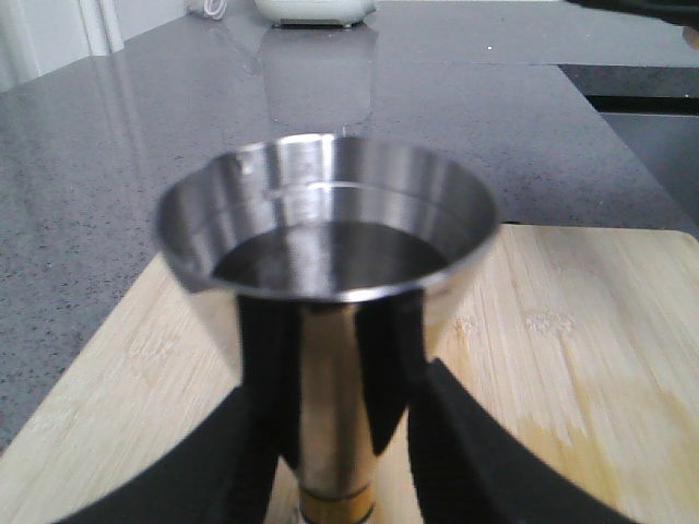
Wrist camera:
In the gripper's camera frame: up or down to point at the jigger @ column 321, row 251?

Up

